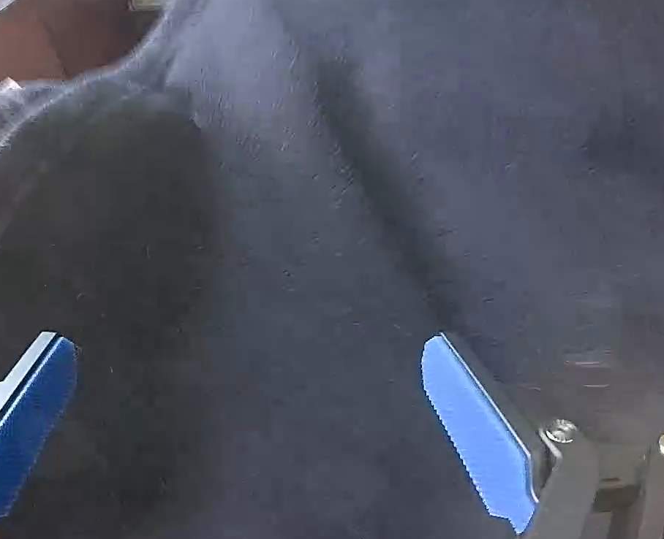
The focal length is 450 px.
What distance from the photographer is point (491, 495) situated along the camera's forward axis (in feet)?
0.259

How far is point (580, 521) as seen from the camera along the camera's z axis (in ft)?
0.172

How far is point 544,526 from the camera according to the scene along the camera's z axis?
5.4 cm

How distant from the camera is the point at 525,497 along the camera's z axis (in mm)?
67

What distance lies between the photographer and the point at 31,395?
0.079 m

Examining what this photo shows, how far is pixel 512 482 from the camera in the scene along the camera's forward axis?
0.072m

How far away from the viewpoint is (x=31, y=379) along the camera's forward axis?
0.267 ft
